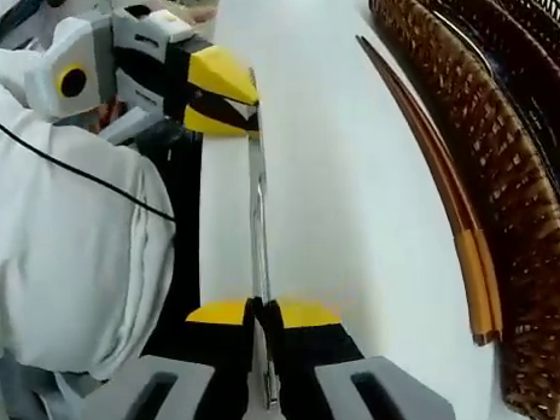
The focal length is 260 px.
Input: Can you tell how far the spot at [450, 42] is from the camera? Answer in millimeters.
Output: 88 millimeters.
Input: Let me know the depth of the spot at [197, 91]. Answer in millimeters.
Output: Depth: 154 millimeters.
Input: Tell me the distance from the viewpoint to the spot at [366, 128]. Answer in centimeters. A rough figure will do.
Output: It's roughly 14 centimeters from the lens.
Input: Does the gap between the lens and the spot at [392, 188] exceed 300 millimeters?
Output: No.
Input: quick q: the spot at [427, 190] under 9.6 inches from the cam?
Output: Yes.
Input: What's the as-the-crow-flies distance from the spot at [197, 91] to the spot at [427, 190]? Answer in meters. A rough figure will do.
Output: About 0.16 meters.
